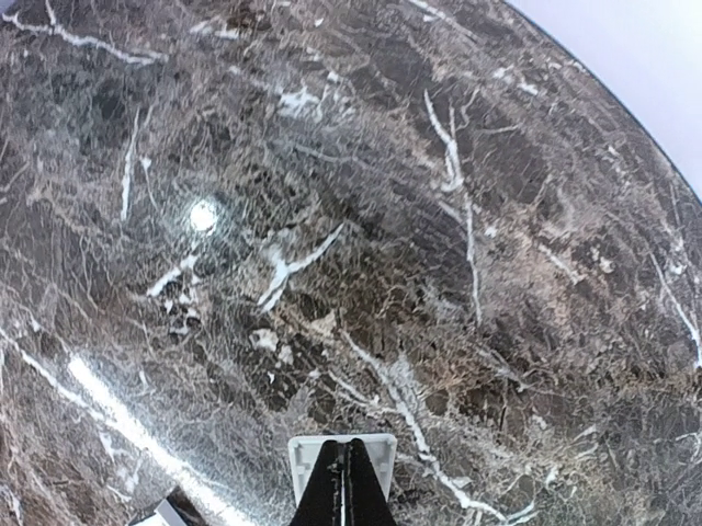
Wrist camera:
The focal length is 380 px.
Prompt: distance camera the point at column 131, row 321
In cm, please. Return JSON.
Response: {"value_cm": 20.8}

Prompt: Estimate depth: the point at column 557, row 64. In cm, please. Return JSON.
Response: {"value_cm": 27.8}

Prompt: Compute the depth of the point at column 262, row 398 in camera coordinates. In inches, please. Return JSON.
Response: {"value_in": 8.2}

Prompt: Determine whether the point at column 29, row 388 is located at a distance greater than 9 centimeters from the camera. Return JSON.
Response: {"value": true}

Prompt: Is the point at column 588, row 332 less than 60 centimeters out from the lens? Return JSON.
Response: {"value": true}

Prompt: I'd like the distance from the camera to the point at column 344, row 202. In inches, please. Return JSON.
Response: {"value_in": 9.2}

